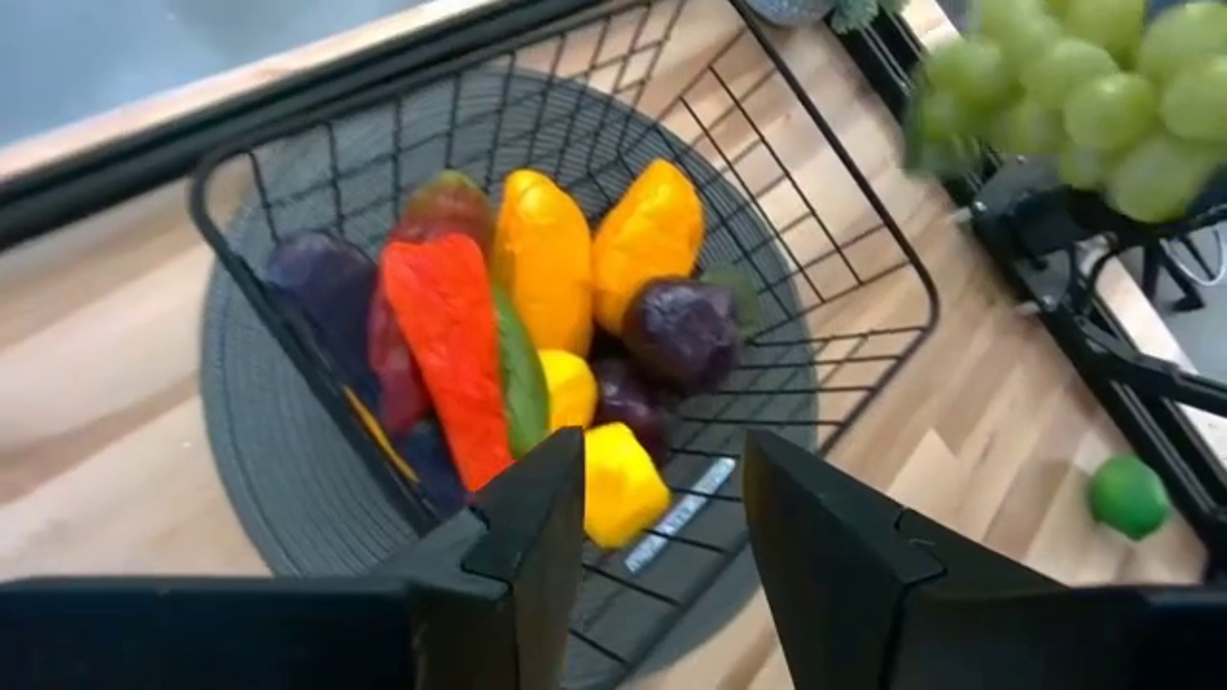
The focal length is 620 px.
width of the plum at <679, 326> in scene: 5.8 centimeters
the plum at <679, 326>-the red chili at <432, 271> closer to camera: The red chili
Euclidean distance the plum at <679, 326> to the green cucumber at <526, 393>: 9.7 centimeters
